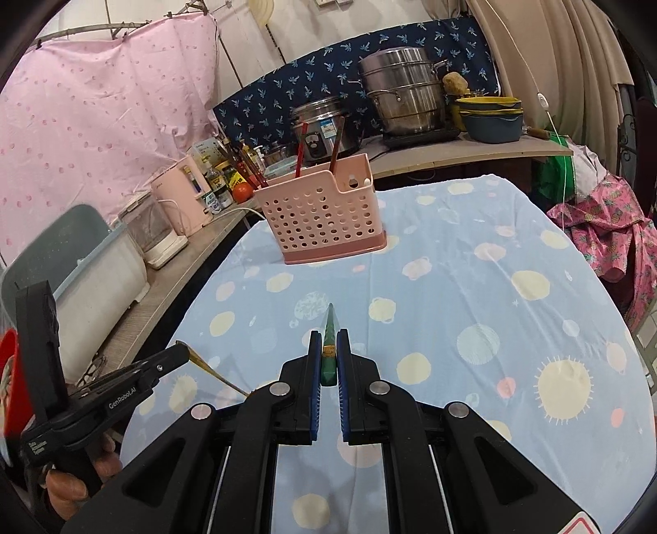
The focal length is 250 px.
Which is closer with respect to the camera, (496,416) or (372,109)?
(496,416)

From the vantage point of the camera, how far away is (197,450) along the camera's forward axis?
4.6cm

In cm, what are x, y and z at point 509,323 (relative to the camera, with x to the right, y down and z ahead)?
(19.0, 5.0, 21.7)

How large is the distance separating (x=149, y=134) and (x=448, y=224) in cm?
113.6

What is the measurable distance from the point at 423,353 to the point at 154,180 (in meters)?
0.876

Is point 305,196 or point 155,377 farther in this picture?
point 305,196

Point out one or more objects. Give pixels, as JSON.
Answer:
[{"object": "green chopstick", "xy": [329, 349]}, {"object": "thin gold chopstick", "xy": [214, 370]}]

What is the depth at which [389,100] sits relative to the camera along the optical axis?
0.685 metres

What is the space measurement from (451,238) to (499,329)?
0.604 feet

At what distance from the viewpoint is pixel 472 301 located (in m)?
0.258

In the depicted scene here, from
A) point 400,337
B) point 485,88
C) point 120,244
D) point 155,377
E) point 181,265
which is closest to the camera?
point 155,377

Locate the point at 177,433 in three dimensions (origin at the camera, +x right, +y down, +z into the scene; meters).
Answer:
(-0.041, 0.043, 0.050)

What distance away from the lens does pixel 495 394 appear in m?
0.172

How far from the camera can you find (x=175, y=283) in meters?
0.484

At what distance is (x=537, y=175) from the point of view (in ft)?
2.059

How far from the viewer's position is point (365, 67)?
654 millimetres

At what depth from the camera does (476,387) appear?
186 millimetres

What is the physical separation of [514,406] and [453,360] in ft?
0.260
